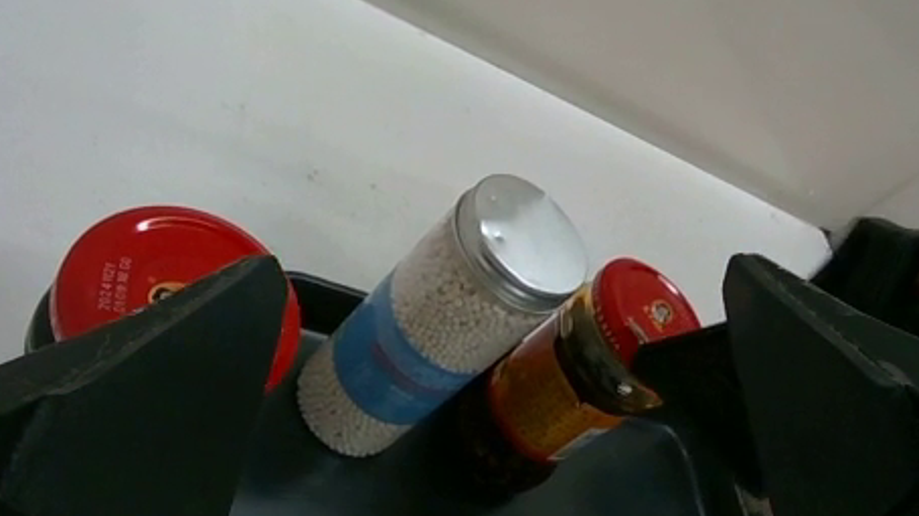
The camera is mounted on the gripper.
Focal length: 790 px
- How far left or right should I steer the arm to line up with the red-lidded jar at [565, 387]?
- 23 millimetres to the right
- fingertips to the red-lidded jar at [565, 387], forward component along the gripper's pointing direction only?
- about 74 millimetres
